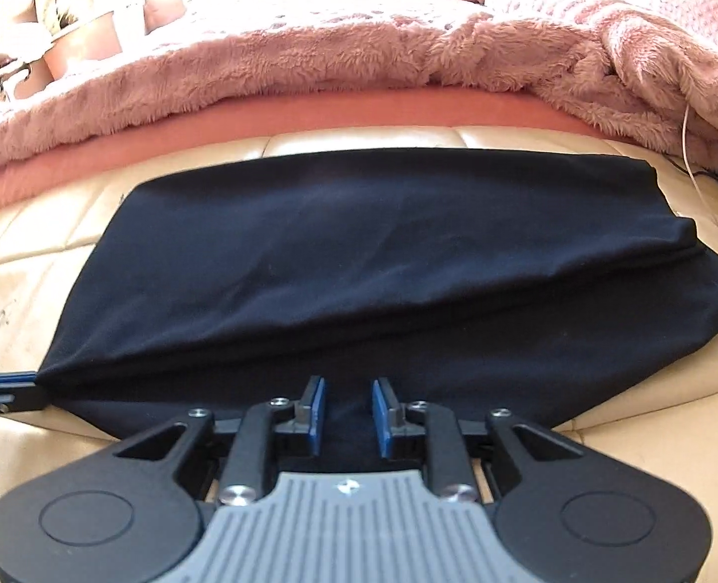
Taking depth into account, the point at column 280, row 348 and the point at column 650, row 434 are 0.20 meters apart.
Along the camera's viewing axis, the point at column 191, row 247 is 0.23 meters out.
The picture puts the point at column 437, row 66 at a depth of 0.38 meters.
A straight line from the point at column 191, row 247 to the point at column 358, row 421 would be 0.16 meters long.
Measured from the camera, the point at column 280, row 348 is 0.17 meters away.
Between the point at column 358, row 421 and the point at column 357, row 482, the one lying at greater depth is the point at column 358, row 421.
